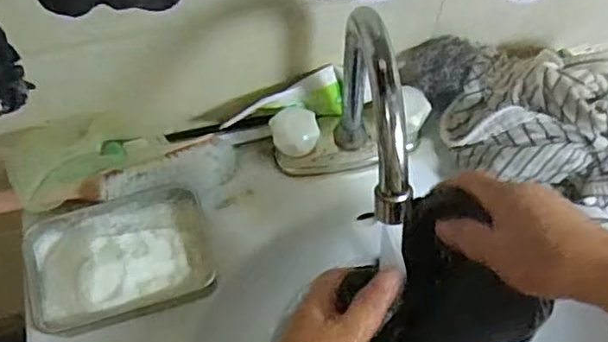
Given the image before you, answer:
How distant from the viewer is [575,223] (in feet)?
1.13

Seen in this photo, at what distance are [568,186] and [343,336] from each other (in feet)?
0.83

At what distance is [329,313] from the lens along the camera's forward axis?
424 mm

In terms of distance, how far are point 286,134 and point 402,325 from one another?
0.20 meters

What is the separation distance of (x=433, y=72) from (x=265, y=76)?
14.9 centimetres

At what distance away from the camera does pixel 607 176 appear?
497 mm

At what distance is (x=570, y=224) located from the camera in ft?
1.13

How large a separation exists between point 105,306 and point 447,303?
0.27m

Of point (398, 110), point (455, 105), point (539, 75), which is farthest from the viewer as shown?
point (455, 105)

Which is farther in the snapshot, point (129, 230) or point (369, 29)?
point (129, 230)

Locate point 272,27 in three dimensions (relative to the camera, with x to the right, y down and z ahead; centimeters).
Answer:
(-2.5, -11.4, 50.4)

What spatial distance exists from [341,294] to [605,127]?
242 mm

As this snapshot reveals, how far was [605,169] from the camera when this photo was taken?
0.50 m

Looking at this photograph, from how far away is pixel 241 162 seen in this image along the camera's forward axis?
579mm

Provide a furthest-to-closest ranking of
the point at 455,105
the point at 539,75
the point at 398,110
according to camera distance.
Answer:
1. the point at 455,105
2. the point at 539,75
3. the point at 398,110

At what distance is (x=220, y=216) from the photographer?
1.879 ft

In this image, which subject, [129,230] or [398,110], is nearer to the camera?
[398,110]

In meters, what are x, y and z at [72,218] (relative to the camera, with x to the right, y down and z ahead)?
(-0.197, 0.040, 0.538)

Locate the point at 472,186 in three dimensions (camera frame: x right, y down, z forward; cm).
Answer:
(10.8, 1.0, 39.8)

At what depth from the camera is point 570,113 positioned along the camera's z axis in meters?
0.49

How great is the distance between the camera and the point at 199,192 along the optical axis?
1.847 ft

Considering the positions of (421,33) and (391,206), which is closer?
(391,206)
